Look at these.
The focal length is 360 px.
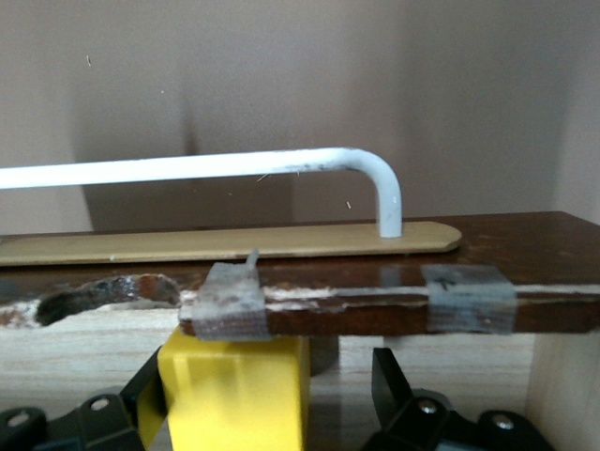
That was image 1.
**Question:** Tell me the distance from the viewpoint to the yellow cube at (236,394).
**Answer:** about 12.6 cm

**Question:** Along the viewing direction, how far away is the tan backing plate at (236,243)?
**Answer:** about 12.6 cm

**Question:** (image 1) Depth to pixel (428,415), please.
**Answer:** about 10.3 cm

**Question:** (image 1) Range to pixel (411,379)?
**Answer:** about 17.6 cm

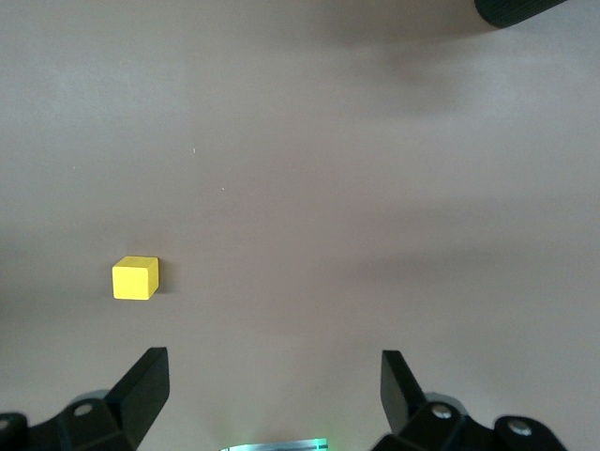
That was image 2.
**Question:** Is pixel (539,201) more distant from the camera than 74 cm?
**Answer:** no

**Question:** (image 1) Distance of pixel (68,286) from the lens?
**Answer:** about 11.0 cm

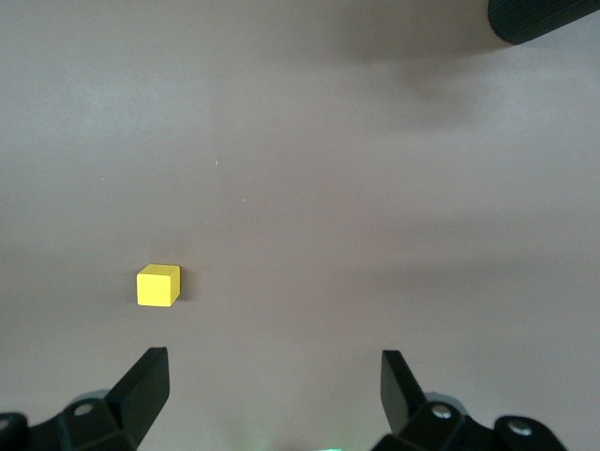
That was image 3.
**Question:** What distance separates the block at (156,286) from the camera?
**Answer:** about 52.8 cm

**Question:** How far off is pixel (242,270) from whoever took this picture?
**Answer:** about 58.1 cm

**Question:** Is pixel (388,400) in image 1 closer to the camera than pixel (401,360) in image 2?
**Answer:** yes

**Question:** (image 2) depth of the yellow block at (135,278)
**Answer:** about 50.8 cm

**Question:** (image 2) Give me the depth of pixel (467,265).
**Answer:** about 59.0 cm

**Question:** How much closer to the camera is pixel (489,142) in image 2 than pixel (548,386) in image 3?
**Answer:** 8.8 cm

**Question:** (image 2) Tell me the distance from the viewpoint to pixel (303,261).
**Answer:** about 57.2 cm

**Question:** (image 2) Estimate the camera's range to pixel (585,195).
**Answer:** about 57.5 cm

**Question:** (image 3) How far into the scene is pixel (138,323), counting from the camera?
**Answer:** about 59.5 cm

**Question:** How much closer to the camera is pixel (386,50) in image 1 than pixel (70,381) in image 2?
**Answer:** 35.5 cm

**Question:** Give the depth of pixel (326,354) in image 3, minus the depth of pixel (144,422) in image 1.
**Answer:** 49.5 cm

